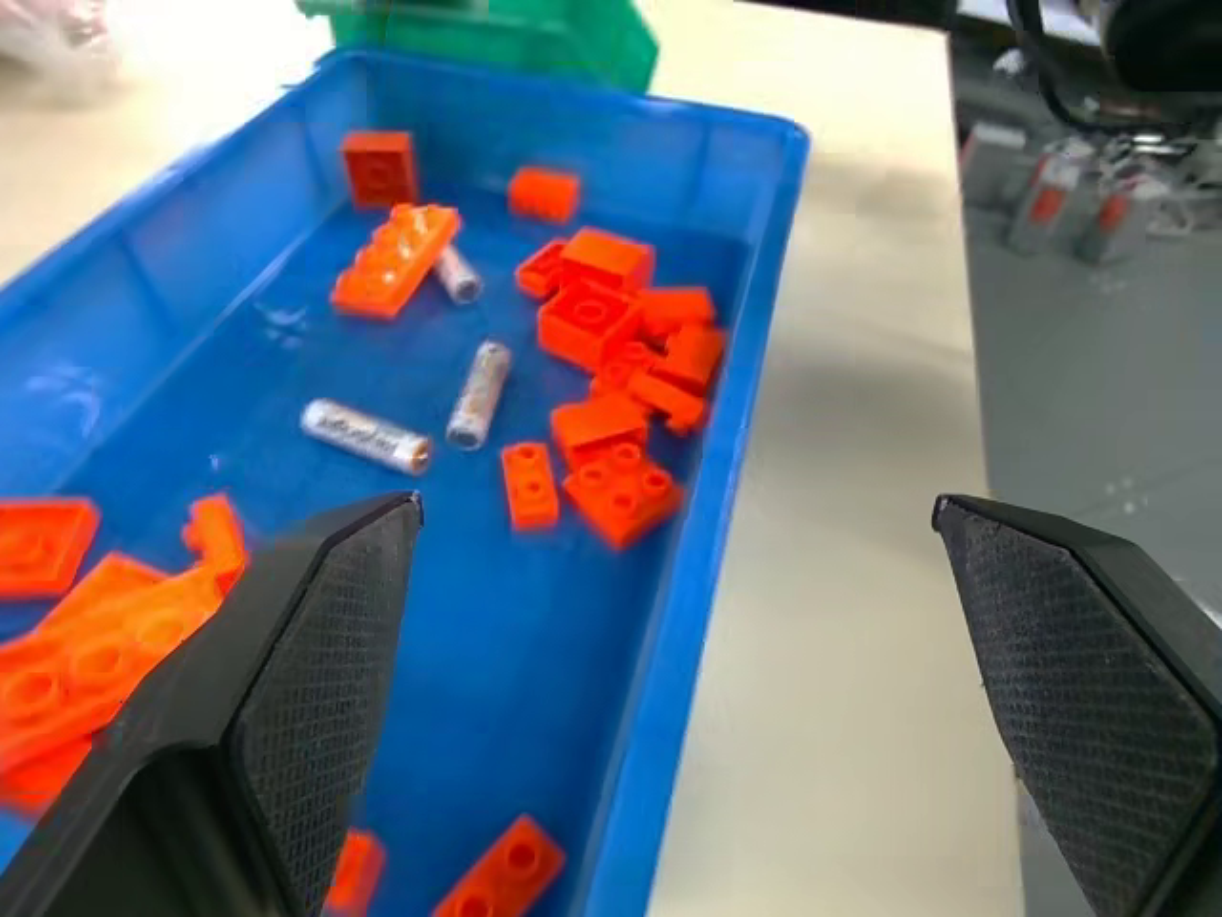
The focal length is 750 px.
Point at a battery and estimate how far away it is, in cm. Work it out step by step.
Position in the image: (405, 449)
Endpoints: (304, 413), (429, 460)
Size in pixels = sqrt((429 - 304)**2 + (460 - 413)**2) = 134 px
Real size ~ 4.6 cm
Distance from the camera = focal length * real size / size in pixels = 750 * 4.6 / 134 = 25.7 cm
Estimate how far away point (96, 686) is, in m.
0.173
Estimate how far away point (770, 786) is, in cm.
19.4
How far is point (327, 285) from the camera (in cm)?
31.0
